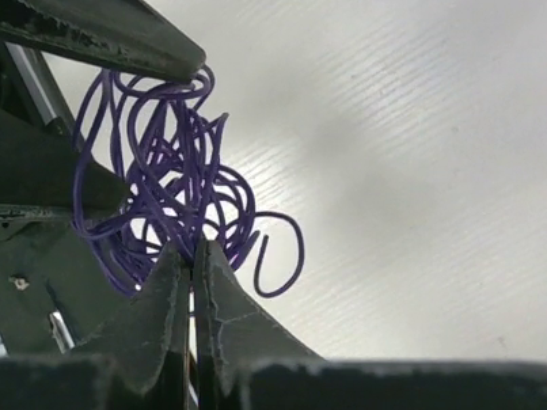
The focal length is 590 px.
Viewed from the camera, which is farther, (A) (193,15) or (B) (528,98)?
(A) (193,15)

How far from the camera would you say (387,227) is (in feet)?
1.008

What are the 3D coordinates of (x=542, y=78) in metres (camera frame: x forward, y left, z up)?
(0.286, -0.123, 0.059)

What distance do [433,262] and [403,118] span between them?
7.3cm

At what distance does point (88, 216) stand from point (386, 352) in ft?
0.694

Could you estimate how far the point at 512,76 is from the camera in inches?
11.38

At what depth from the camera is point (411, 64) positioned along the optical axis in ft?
0.993

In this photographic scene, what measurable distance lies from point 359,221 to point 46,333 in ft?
0.694

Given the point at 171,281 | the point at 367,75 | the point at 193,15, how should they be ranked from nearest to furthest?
1. the point at 171,281
2. the point at 367,75
3. the point at 193,15

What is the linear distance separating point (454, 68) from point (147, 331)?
0.824 ft

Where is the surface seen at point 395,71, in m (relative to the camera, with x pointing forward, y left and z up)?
(0.305, -0.061, 0.068)

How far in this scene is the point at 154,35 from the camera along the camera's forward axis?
0.118 meters

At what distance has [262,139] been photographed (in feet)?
1.073

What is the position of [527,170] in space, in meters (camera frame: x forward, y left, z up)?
(0.288, -0.116, 0.016)

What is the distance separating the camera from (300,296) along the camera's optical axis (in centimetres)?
32.2

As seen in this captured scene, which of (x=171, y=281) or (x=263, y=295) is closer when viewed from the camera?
(x=171, y=281)

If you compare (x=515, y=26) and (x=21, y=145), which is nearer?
(x=21, y=145)

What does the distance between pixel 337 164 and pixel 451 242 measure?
67 millimetres

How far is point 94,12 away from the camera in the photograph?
107 millimetres

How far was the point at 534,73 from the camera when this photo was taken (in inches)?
11.28

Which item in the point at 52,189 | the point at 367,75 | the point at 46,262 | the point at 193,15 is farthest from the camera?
the point at 46,262

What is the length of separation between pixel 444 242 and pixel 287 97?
0.362 ft

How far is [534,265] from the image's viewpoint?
0.288 metres
